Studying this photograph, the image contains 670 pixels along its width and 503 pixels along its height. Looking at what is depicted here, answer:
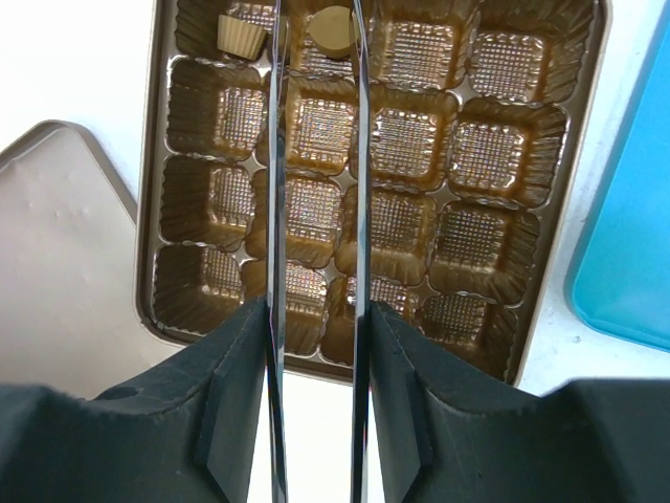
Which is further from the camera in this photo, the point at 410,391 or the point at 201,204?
the point at 201,204

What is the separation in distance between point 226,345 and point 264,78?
0.559 feet

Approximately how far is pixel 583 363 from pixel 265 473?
20.1cm

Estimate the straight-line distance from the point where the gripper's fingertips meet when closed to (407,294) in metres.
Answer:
0.108

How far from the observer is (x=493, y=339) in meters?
0.229

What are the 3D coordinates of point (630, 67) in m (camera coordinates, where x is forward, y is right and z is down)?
(0.219, 0.142, -0.088)

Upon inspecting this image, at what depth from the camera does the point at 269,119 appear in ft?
0.776

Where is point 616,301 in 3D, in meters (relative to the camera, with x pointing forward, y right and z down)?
(0.239, 0.147, 0.026)

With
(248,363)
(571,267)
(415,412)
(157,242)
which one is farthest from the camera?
(571,267)

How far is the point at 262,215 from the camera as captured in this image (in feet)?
0.807

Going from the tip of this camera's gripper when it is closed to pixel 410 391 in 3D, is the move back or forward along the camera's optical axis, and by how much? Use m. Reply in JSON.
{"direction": "back", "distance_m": 0.073}

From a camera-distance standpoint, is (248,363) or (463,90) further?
(463,90)

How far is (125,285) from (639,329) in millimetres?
292

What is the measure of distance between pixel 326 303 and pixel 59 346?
0.604 ft

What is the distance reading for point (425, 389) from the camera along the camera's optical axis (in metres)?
0.075

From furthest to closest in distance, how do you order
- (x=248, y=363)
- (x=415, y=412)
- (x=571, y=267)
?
(x=571, y=267) → (x=248, y=363) → (x=415, y=412)

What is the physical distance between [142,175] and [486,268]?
0.176 meters

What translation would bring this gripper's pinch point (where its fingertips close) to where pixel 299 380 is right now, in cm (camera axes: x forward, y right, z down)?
(12.5, -1.5, 6.0)

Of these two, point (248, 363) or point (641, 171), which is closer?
point (248, 363)

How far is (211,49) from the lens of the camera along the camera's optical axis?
219 mm

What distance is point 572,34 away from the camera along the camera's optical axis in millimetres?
190

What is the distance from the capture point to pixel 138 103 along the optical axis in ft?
0.845

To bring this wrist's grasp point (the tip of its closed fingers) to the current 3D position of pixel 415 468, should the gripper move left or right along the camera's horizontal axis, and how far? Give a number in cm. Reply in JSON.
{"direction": "right", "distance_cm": 1.9}

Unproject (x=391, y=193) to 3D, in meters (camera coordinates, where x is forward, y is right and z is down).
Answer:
(0.237, 0.029, -0.030)

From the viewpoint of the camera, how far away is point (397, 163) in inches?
9.22

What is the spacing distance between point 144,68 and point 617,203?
0.263 m

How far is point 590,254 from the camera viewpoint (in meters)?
0.237
